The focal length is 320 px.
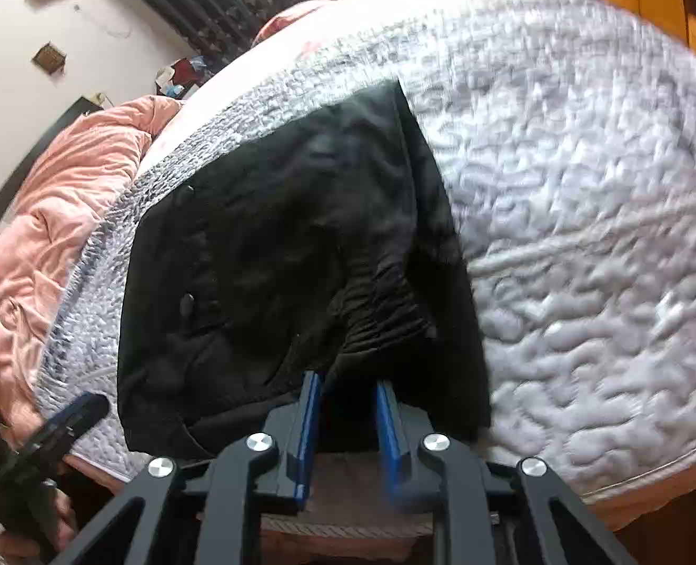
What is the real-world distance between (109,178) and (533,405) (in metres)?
1.318

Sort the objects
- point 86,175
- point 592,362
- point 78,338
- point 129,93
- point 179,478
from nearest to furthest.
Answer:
point 179,478
point 592,362
point 78,338
point 86,175
point 129,93

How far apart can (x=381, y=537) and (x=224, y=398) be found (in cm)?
13.1

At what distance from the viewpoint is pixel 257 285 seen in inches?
6.77

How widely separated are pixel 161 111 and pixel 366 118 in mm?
1557

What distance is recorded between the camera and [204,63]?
7.132 ft

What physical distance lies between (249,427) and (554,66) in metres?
0.420

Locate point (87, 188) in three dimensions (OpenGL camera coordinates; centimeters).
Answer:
(-89.8, 34.8, -81.6)

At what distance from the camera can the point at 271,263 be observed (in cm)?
17.0

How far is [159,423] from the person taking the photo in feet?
0.634

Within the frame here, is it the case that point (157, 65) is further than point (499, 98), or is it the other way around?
point (157, 65)

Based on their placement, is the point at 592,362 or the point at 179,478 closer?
the point at 179,478

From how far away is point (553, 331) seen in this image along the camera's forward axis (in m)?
0.157

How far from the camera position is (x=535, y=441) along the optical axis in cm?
13.2

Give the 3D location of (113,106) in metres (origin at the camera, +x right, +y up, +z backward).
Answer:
(-1.785, 1.402, -1.721)

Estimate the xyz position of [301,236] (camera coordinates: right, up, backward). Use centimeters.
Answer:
(-2.3, 2.3, -16.3)

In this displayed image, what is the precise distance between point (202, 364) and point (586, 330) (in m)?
0.232

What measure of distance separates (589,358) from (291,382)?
0.164 meters

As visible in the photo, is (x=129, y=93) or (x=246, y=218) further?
(x=129, y=93)

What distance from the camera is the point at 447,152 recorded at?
0.245m

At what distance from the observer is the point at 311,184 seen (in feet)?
0.533

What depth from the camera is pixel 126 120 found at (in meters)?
1.096

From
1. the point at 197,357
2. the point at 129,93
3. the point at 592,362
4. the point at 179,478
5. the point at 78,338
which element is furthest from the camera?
the point at 129,93
